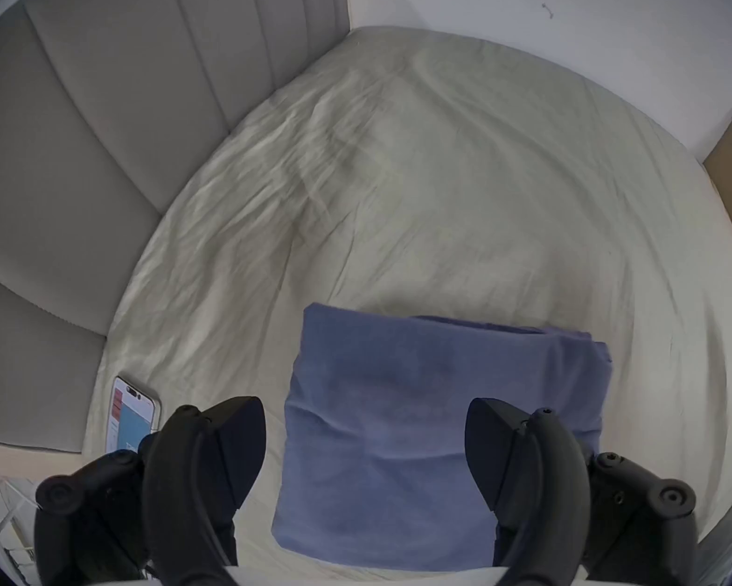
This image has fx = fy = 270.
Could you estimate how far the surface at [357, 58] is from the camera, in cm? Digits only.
40.7
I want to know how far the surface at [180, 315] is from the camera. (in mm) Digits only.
208
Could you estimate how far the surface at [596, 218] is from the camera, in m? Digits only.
0.231
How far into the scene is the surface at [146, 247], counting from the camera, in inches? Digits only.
9.5
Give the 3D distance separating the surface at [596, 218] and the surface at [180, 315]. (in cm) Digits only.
46.2
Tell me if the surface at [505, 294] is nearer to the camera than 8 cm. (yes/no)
no
